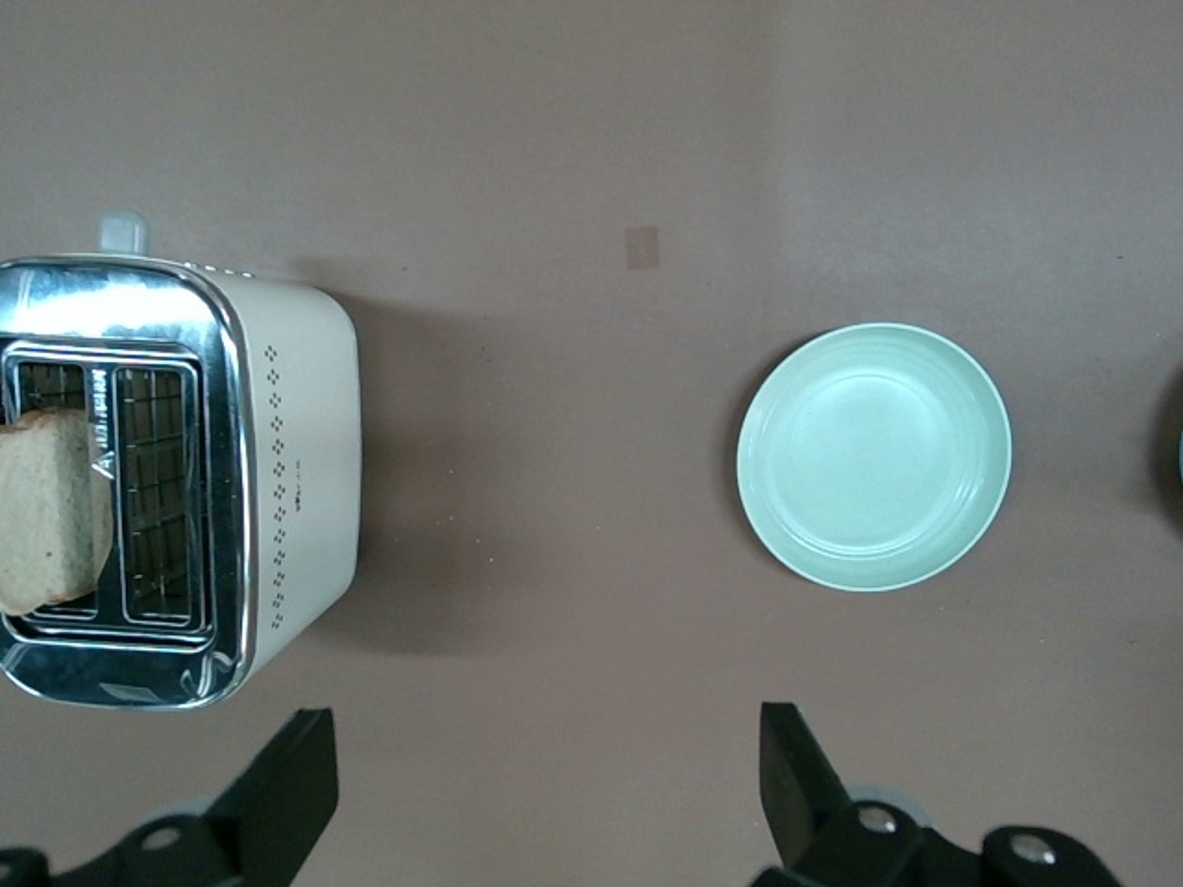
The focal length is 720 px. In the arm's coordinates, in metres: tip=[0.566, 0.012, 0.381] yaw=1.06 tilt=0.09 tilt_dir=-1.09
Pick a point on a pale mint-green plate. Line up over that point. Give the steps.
Pale mint-green plate: pixel (873, 470)
Going straight down, the gripper lands at: (608, 450)
Offset right in the picture ≈ 0.198 m
Offset up in the picture ≈ -0.015 m
Picture right, in the arm's axes = (cos(yaw), sin(yaw)) = (cos(1.06), sin(1.06)) = (0.489, 0.872)
Picture up, in the arm's axes = (-sin(yaw), cos(yaw)) = (-0.872, 0.489)
Move = offset right × picture right + offset up × picture up = 0.198 × (0.489, 0.872) + (-0.015) × (-0.872, 0.489) = (0.110, 0.165) m
New position = tip + move = (0.566, 0.012) + (0.110, 0.165) = (0.676, 0.177) m
Distance to move = √(0.110² + 0.165²) = 0.198 m
Lined up before moving (within 0.02 m)? 0.198 ≥ 0.02, so no
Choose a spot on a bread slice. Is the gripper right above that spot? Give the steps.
Bread slice: pixel (56, 499)
Going straight down, the gripper lands at: (608, 450)
Offset right in the picture ≈ -0.284 m
Offset up in the picture ≈ 0.008 m (as if seen from straight overhead; perspective puts the point's pixel below the landing spot)
Picture right, in the arm's axes = (cos(yaw), sin(yaw)) = (cos(1.06), sin(1.06)) = (0.489, 0.872)
Picture up, in the arm's axes = (-sin(yaw), cos(yaw)) = (-0.872, 0.489)
Move = offset right × picture right + offset up × picture up = -0.284 × (0.489, 0.872) + 0.008 × (-0.872, 0.489) = (-0.146, -0.244) m
New position = tip + move = (0.566, 0.012) + (-0.146, -0.244) = (0.420, -0.232) m
Distance to move = √((-0.146)² + (-0.244)²) = 0.284 m
Lined up (within 0.02 m)? 0.284 ≥ 0.02, so no
